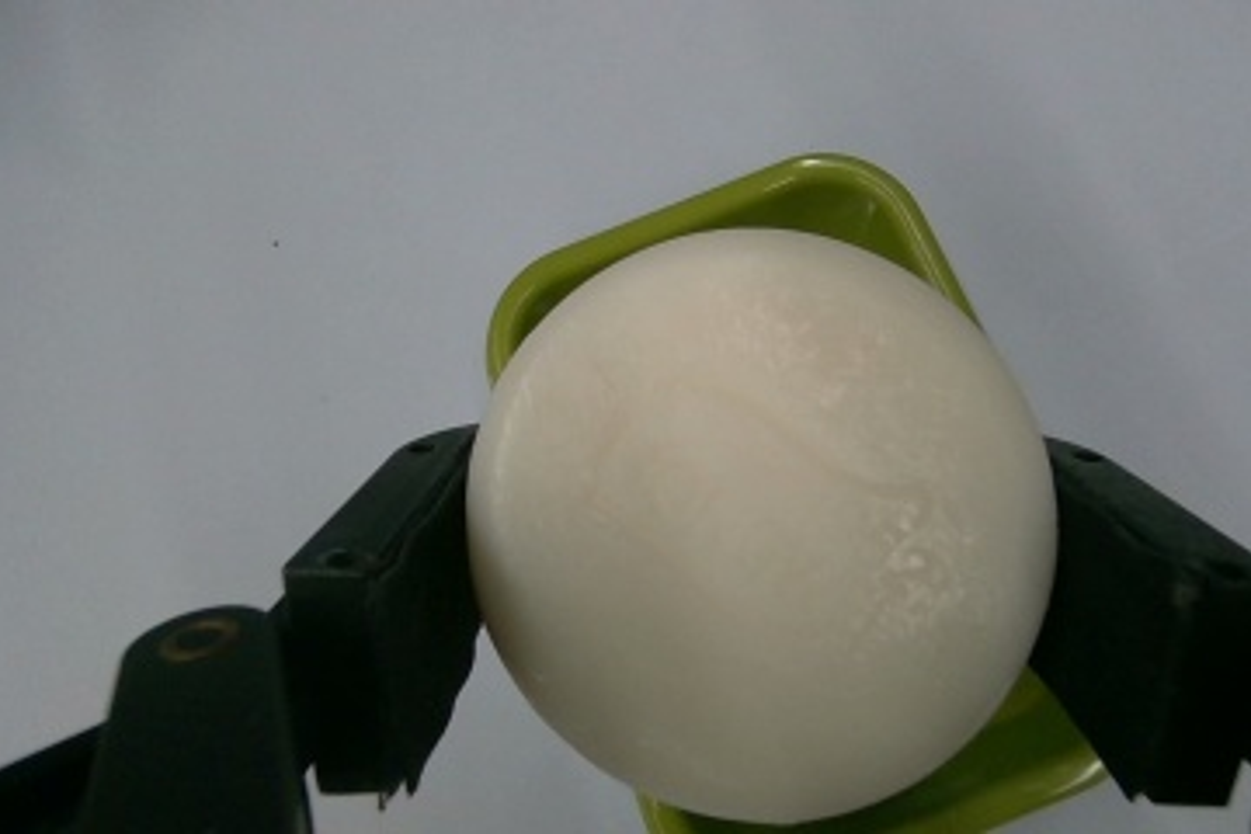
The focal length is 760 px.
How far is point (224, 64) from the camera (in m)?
0.21
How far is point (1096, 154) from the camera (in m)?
0.19
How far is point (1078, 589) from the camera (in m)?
0.08
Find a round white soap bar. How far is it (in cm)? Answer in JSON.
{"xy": [762, 509], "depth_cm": 7.2}
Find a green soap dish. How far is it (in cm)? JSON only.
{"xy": [828, 196], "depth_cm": 15.6}
